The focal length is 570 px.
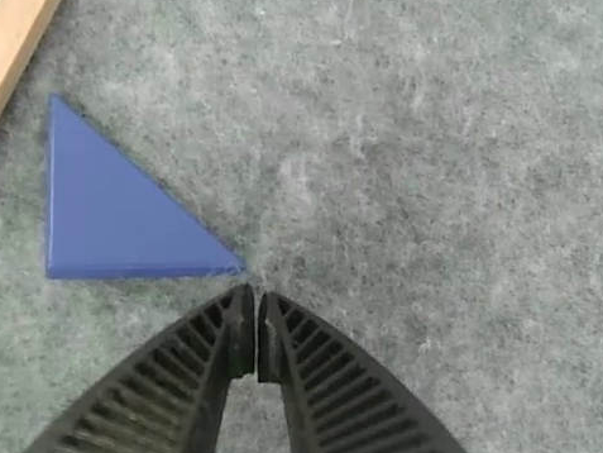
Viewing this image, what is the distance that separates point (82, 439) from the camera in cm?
8.7

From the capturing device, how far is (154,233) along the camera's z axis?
14.6cm

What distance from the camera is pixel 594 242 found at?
20.1cm

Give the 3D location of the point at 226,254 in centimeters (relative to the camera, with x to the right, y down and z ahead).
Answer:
(-2.0, 0.8, 15.1)

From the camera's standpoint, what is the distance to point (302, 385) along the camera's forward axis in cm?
10.3

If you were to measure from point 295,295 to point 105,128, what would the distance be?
7.1 centimetres

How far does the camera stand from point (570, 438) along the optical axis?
0.18 metres

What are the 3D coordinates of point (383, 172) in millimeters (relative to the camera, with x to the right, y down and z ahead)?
(26, -17, 182)

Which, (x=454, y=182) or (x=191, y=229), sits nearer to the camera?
(x=191, y=229)

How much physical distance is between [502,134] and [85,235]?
140mm

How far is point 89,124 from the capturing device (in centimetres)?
15.0

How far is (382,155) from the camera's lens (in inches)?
7.22

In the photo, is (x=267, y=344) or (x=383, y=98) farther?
(x=383, y=98)

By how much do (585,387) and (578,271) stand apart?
37 mm

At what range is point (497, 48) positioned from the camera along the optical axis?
0.21 meters

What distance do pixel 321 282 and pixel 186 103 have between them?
0.07 metres

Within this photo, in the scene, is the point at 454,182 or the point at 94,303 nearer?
the point at 94,303
